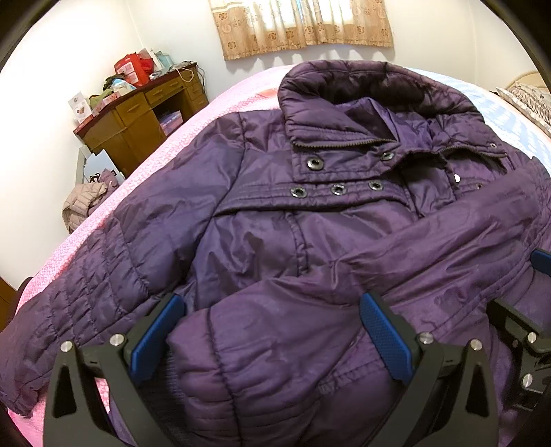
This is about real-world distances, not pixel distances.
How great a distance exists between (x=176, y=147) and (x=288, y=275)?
0.951 feet

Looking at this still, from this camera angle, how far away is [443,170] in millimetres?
120

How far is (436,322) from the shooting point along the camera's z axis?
0.070 metres

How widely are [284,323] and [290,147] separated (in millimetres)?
135

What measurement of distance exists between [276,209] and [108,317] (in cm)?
12.6

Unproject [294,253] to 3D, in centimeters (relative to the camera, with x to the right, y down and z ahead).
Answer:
(1.4, 1.0, 11.9)

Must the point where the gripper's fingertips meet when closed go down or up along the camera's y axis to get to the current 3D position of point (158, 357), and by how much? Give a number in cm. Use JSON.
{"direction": "down", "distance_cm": 1.9}

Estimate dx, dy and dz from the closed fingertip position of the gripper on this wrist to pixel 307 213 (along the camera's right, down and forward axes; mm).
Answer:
(24, -49, 3)

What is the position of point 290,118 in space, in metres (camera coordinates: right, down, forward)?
(0.018, -0.098, 0.158)

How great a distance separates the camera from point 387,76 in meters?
0.176

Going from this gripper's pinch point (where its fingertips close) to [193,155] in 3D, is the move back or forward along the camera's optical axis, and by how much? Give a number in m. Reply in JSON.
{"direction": "forward", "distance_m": 0.052}

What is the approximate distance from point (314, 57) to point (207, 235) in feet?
6.480

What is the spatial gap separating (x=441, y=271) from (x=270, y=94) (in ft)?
1.497

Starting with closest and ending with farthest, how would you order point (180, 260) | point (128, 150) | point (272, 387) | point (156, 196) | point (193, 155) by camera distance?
point (272, 387), point (180, 260), point (156, 196), point (193, 155), point (128, 150)

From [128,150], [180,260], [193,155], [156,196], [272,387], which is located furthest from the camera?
[128,150]

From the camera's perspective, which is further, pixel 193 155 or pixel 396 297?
pixel 193 155

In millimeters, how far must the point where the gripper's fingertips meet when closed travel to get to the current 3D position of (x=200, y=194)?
83

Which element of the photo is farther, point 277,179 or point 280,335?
point 277,179

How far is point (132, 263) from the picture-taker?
4.37 inches

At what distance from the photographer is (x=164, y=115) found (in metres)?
1.446

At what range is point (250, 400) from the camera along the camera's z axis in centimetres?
6.3

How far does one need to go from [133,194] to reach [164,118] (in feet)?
5.659

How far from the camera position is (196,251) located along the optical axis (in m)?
0.123

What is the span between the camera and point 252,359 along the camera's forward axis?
0.073 meters

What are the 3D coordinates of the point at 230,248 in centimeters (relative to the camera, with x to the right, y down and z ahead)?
(-2.3, 0.8, 12.2)

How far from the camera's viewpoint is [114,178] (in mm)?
1164

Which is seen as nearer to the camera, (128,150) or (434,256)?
(434,256)
